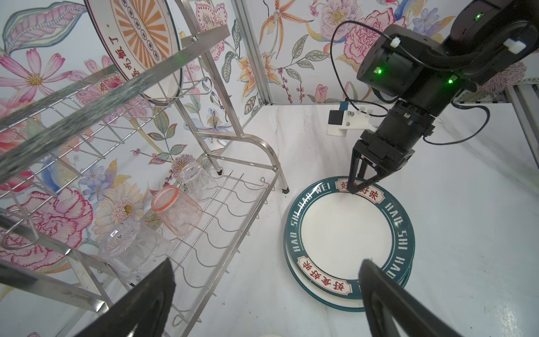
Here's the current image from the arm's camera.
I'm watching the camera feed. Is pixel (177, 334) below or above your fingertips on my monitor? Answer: Below.
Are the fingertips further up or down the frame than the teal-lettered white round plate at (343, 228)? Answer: Down.
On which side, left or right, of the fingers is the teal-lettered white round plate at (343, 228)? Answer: Right.
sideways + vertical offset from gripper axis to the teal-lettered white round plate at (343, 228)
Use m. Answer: Right 0.145m; down 0.169m.
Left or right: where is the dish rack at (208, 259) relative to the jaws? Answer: Left.
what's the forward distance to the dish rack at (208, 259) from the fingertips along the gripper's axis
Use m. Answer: Roughly 0.212m.
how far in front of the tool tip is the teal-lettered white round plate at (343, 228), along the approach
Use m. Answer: Roughly 0.199m.
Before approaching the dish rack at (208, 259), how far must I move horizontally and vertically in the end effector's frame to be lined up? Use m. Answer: Left 0.118m; down 0.258m.
